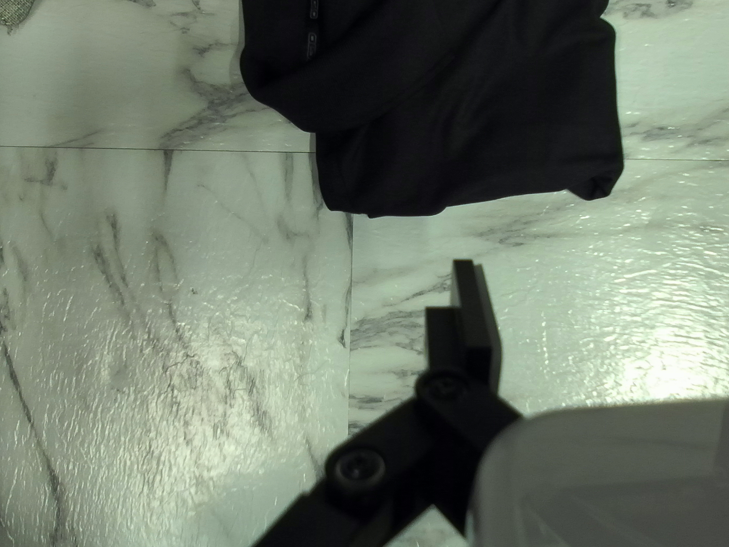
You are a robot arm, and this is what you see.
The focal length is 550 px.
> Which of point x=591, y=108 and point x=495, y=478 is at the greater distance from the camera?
Point x=591, y=108.
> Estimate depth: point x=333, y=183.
About 14.6 in.
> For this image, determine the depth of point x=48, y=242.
About 15.8 in.
